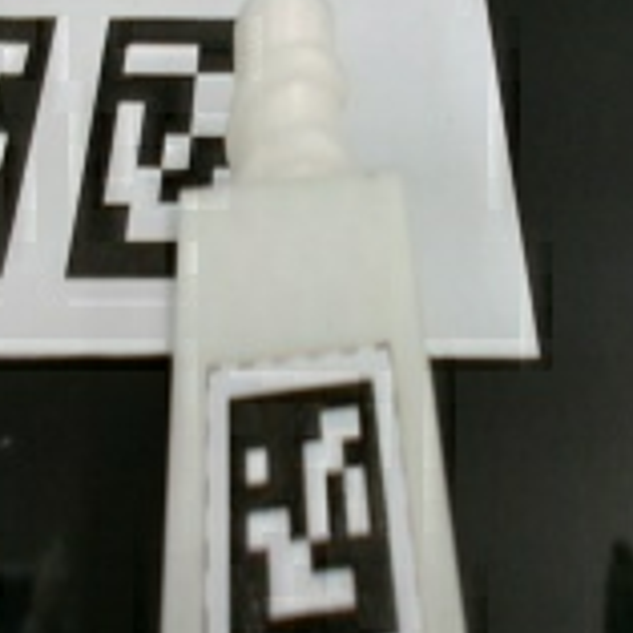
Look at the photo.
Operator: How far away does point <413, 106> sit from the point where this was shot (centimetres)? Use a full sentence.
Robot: In this image, the depth of point <413, 106> is roughly 15.2 centimetres.
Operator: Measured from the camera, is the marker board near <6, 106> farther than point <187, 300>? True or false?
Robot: true
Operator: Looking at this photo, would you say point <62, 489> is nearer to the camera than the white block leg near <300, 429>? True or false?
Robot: false
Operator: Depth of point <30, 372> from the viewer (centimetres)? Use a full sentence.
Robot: The z-distance from the camera to point <30, 372> is 12.6 centimetres.
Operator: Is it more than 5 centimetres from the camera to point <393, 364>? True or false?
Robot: true
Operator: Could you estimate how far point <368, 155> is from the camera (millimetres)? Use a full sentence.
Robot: Seen from the camera, point <368, 155> lies at a depth of 146 millimetres.
